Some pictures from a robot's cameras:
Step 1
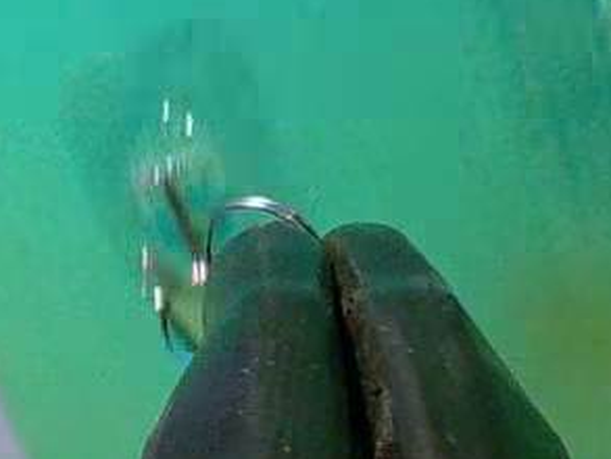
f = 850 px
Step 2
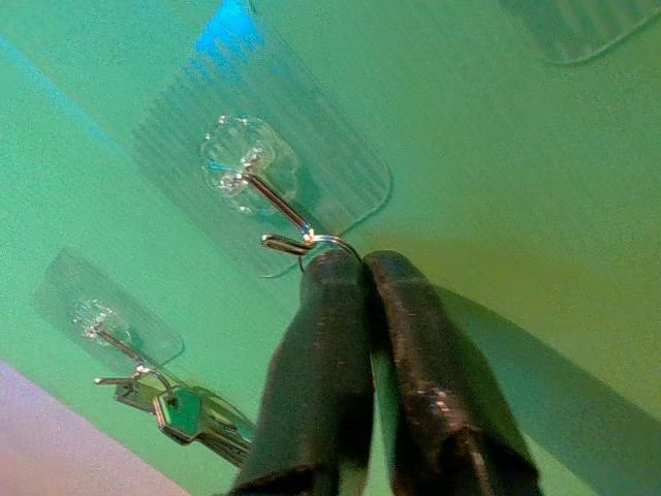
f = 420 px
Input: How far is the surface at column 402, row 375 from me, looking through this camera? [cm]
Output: Roughly 6.2 centimetres.
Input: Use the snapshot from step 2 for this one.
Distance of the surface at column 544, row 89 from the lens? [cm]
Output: It's roughly 7.7 centimetres from the lens.
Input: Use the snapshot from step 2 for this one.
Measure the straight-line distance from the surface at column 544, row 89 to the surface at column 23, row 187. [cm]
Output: Around 15.6 centimetres, point to point.
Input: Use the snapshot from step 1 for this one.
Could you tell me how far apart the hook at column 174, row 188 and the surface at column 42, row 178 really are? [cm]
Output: approx 4.2 centimetres
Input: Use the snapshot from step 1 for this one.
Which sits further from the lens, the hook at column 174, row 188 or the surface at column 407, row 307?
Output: It's the hook at column 174, row 188.
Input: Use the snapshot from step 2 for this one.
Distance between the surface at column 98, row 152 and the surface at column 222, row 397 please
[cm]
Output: 10.4 centimetres
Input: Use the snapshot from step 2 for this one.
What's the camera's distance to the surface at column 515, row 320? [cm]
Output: Looks like 10.1 centimetres.
